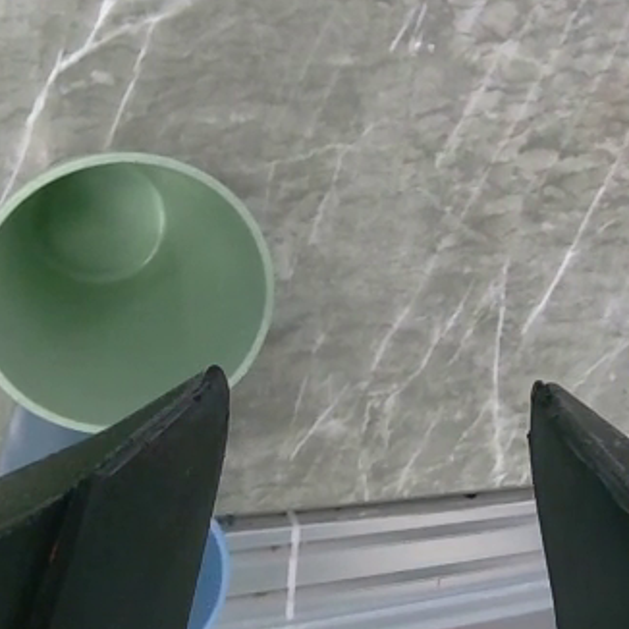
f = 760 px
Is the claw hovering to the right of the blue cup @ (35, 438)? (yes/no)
Yes
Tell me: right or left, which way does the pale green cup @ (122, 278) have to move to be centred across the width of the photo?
Right
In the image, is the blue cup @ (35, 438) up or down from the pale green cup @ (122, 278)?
Down
